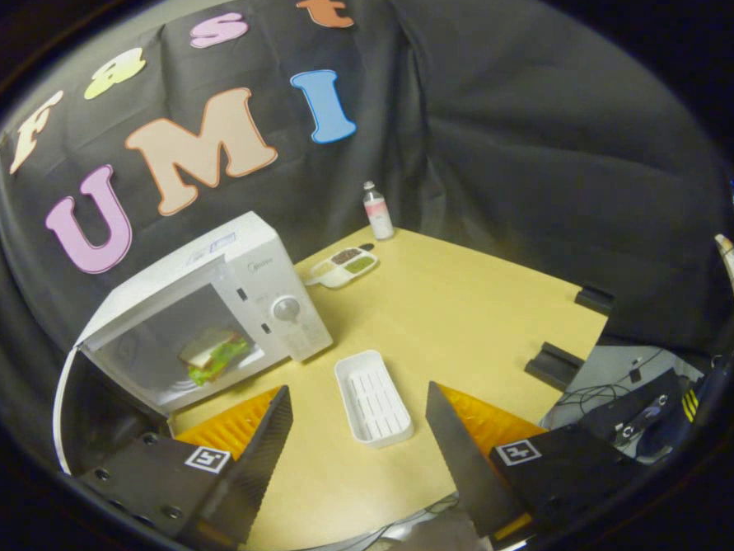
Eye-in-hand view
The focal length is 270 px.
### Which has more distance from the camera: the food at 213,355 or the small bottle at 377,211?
the small bottle

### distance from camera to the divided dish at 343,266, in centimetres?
65.8cm

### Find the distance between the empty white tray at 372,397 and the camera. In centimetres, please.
32.5cm

